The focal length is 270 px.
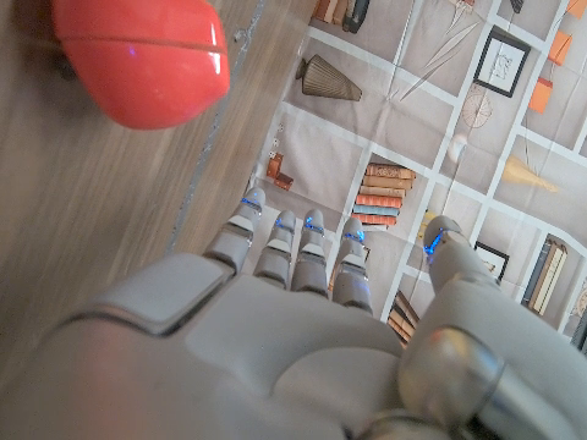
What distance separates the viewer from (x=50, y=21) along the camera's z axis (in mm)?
115

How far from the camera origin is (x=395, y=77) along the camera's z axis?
0.538m

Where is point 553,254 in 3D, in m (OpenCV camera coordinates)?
(0.608, 0.075, 0.559)

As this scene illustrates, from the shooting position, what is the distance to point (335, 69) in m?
0.541

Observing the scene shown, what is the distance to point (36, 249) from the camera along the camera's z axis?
147 mm

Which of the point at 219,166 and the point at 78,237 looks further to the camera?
the point at 219,166

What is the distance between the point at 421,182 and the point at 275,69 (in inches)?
13.80

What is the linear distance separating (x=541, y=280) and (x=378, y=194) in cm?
44.0

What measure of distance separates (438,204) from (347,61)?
1.085 ft

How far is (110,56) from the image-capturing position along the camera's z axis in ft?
0.342

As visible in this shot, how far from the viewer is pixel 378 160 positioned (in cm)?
55.1

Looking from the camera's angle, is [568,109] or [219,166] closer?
[219,166]

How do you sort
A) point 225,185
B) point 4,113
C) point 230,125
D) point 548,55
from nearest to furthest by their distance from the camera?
1. point 4,113
2. point 230,125
3. point 225,185
4. point 548,55

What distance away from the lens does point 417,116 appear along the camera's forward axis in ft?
1.777

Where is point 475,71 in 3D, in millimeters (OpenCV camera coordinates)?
(380, -287, 532)

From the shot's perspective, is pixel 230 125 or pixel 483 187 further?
pixel 483 187

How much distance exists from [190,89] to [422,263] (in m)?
0.573

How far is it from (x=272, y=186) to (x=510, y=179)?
1.706ft

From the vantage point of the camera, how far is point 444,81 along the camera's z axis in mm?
535

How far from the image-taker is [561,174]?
1.780ft

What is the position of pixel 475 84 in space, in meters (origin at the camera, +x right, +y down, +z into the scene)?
(0.382, -0.262, 0.533)

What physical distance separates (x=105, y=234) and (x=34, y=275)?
0.045 metres

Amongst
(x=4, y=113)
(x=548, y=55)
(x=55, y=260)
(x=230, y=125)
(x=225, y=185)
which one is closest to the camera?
(x=4, y=113)
